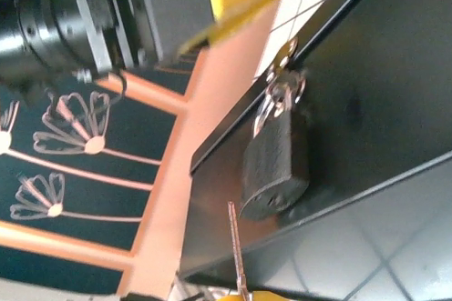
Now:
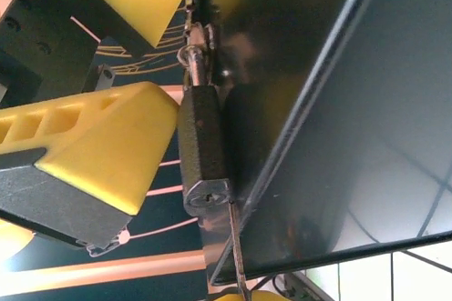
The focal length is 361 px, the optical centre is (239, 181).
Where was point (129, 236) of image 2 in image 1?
[61, 211]
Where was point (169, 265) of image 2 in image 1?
[89, 254]
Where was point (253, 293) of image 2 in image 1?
on the gripper
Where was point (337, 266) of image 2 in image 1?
out of view
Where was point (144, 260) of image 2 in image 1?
[65, 240]
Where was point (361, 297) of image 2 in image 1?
out of view
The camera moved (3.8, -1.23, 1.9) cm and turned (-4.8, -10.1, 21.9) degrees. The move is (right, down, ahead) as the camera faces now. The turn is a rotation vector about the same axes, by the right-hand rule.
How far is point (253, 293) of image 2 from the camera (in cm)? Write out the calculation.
In image 1: it moves with the camera, so can't triangulate
Depth ≈ 8.9 cm
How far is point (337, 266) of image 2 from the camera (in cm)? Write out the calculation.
In image 1: out of view, so can't triangulate
Depth ≈ 42.4 cm
